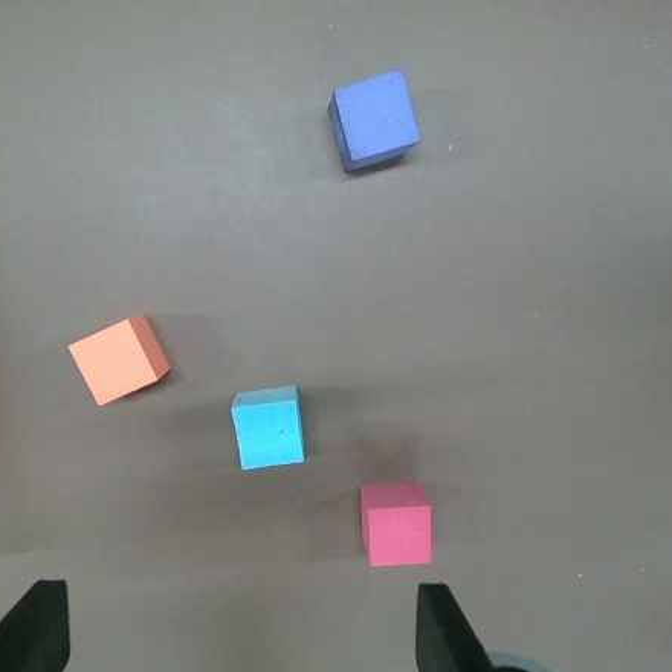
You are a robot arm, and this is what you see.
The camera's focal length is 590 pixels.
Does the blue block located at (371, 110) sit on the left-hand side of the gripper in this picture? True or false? False
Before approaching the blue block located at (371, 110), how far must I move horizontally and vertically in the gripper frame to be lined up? Right 8.3 cm, up 24.8 cm
